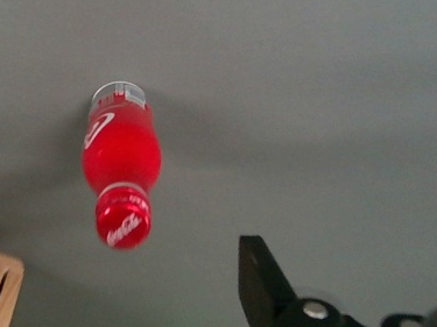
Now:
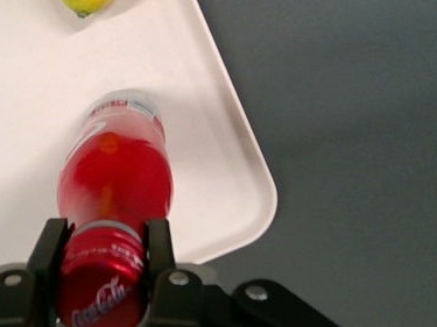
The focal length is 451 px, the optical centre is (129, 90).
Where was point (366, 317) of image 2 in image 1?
out of view
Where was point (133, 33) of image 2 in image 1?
out of view
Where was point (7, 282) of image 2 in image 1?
on the gripper
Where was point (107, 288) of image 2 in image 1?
moved
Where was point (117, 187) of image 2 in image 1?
moved
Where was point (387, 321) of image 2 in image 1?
out of view
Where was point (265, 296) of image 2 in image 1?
on the gripper
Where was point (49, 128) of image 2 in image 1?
out of view
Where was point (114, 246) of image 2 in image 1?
moved
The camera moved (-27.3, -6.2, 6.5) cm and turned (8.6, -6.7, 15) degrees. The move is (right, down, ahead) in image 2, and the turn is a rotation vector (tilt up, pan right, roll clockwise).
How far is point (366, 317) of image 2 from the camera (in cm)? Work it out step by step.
Match in image 1: out of view, so can't triangulate
Depth by eye ≈ 32.0 cm
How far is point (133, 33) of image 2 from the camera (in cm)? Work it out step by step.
Match in image 1: out of view, so can't triangulate
Depth by eye ≈ 30.1 cm
